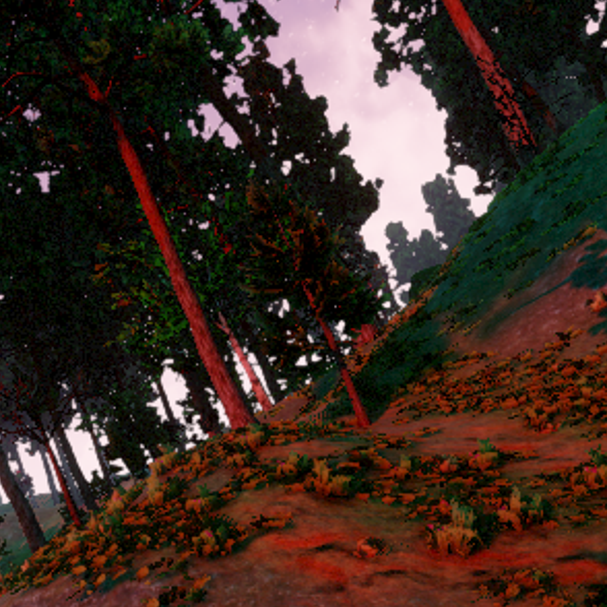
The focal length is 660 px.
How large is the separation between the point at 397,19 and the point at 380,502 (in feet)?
214

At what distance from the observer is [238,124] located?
29.9 meters

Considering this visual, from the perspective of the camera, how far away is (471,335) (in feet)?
61.9

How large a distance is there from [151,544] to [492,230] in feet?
58.8

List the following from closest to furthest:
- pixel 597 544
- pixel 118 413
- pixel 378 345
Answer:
pixel 597 544 → pixel 378 345 → pixel 118 413

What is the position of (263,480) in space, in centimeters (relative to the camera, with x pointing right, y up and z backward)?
(-59, -260, -937)

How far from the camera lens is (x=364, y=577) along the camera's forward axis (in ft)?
21.1

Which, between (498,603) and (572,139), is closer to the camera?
(498,603)

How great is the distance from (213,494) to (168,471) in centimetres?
359

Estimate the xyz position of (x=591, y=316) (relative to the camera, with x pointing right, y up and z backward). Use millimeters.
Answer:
(6439, -515, -16446)

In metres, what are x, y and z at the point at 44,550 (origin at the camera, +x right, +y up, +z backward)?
(-6.29, -5.95, -14.56)

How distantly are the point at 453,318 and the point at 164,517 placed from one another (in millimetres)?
13150

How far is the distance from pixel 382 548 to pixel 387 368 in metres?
13.0

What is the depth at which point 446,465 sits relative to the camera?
32.9ft

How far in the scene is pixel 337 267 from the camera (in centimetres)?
1489

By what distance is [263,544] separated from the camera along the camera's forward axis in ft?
24.2

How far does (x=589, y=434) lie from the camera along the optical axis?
11082mm

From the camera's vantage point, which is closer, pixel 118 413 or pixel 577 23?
pixel 118 413

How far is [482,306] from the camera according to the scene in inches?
782

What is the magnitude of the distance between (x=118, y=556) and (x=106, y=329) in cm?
6161

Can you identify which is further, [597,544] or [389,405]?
[389,405]

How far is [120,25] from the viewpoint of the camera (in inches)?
746

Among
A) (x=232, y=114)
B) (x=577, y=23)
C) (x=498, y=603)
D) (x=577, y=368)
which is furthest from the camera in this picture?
(x=577, y=23)
